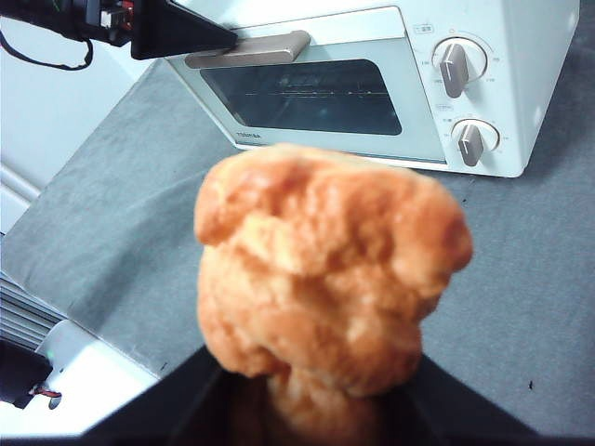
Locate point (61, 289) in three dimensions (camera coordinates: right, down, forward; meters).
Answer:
(-0.349, 0.097, 0.605)

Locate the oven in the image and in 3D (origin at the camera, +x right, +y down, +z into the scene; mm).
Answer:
(372, 84), at (56, -115, 351)

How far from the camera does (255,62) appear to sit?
13.94 inches

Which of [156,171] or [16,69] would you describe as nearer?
[156,171]

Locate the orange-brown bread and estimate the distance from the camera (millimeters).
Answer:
[326, 269], 71 millimeters

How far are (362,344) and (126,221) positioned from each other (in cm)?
62.8

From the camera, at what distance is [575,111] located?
0.404 meters

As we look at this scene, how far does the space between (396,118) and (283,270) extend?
0.329 meters

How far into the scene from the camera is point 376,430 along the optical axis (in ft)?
0.264

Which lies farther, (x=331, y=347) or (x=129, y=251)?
(x=129, y=251)

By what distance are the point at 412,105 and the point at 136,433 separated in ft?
1.081

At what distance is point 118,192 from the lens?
2.263 feet

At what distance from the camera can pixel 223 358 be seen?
3.11 inches

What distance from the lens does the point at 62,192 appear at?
2.541 feet

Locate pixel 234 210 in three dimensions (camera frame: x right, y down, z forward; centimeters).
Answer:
(-1.2, -0.2, 7.4)

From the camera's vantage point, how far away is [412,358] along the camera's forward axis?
7.7cm

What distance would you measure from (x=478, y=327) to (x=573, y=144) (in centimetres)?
19.6

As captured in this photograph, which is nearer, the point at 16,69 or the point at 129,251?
the point at 129,251

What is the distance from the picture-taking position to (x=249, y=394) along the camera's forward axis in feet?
0.283
